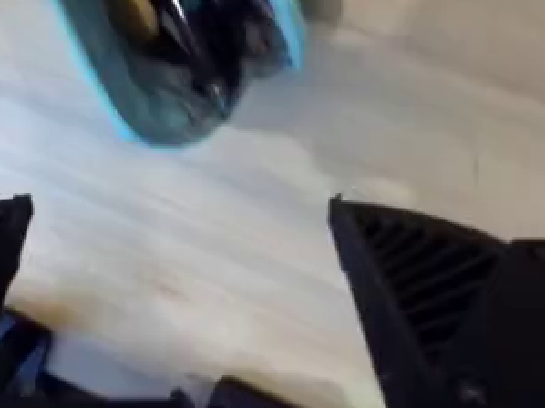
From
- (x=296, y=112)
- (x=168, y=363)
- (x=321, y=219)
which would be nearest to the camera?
(x=296, y=112)

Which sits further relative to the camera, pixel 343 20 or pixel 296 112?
pixel 296 112

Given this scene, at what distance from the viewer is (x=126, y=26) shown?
341 millimetres

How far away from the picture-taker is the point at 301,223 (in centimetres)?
41.4

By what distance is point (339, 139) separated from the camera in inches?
15.29

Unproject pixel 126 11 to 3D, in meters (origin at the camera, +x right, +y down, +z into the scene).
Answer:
(-0.076, -0.101, 0.338)

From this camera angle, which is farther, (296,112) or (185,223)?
(185,223)

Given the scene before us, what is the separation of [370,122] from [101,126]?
0.163m

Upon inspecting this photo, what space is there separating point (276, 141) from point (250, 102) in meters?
0.027

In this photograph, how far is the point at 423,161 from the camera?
0.387 meters

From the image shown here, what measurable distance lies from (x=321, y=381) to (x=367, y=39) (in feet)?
0.749

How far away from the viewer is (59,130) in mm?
411

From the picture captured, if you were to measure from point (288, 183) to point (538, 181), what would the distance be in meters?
0.133

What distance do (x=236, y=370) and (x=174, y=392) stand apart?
49 mm

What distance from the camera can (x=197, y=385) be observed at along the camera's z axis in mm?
479

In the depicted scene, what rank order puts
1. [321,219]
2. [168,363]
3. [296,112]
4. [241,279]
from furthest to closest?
1. [168,363]
2. [241,279]
3. [321,219]
4. [296,112]

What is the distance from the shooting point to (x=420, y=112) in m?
0.375

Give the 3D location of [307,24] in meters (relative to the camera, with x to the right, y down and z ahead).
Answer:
(0.018, -0.098, 0.363)

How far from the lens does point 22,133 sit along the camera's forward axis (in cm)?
41.6

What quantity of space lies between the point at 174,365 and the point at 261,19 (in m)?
0.255

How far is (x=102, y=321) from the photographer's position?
46.9 cm

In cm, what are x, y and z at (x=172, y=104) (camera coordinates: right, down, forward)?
(-5.1, -5.0, 33.3)

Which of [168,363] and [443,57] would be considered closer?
[443,57]
